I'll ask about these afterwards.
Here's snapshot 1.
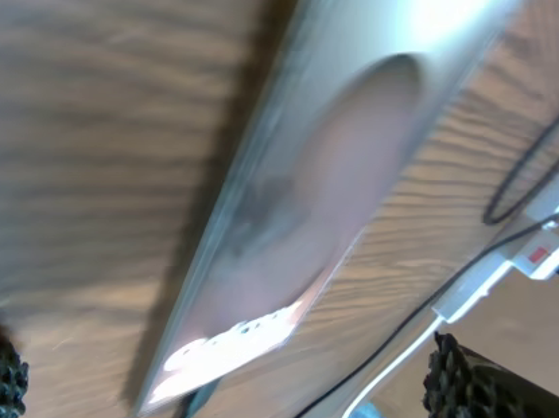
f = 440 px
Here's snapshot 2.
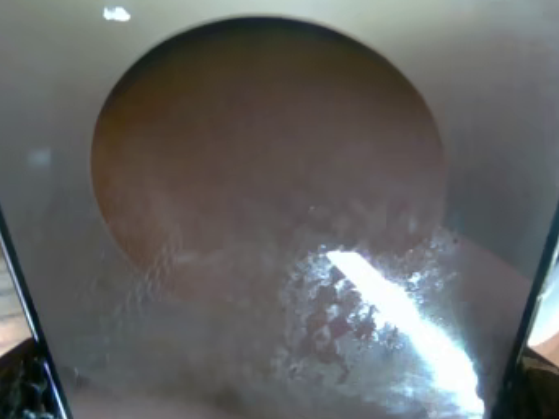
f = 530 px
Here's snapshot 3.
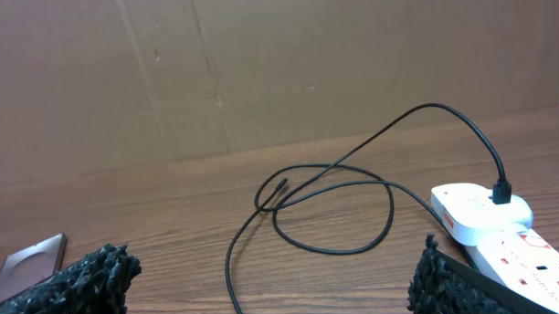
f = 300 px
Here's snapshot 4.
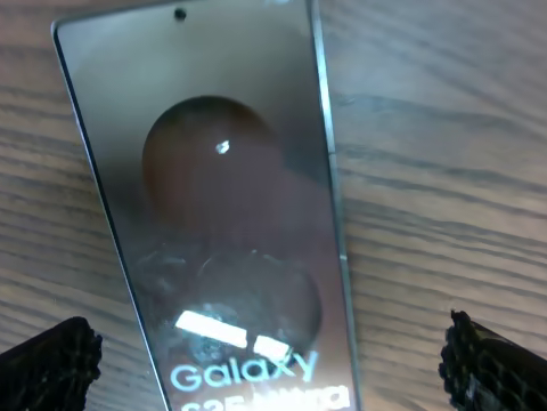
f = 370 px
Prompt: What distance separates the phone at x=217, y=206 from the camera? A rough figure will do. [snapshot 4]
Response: 125 mm

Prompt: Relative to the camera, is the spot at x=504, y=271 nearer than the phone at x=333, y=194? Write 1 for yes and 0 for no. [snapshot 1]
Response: 0

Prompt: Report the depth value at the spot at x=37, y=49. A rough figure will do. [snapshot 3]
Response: 590 mm

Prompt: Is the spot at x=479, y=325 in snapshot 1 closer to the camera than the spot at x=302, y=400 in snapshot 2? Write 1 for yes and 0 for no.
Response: 0

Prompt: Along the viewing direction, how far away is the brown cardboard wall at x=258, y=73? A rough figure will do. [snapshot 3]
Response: 587 mm

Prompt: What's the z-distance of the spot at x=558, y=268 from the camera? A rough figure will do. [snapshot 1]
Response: 507 mm

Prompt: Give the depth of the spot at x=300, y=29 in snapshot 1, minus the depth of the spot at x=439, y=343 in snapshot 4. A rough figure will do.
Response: -74 mm

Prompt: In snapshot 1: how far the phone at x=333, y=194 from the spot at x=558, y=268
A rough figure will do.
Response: 471 mm

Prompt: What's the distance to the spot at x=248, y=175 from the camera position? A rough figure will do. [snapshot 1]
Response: 99 mm

